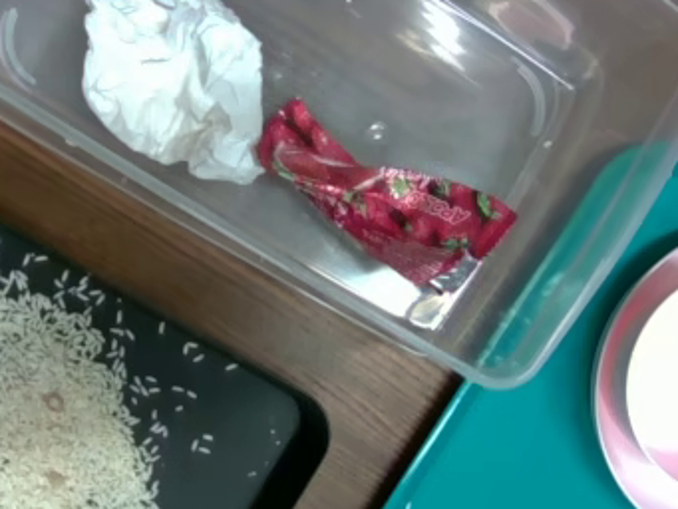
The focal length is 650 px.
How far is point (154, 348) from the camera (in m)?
0.354
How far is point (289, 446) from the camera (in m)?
0.365
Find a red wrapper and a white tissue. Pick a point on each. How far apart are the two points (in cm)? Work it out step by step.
Red wrapper: pixel (422, 219), depth ≈ 30.8 cm
White tissue: pixel (173, 50), depth ≈ 30.5 cm
Difference across the image ≈ 14.2 cm
Depth difference = 30.8 − 30.5 = 0.3 cm
Distance = √(difference across the image² + depth difference²) = √(14.2² + 0.3²) = 14.2 cm
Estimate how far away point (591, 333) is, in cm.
36.8
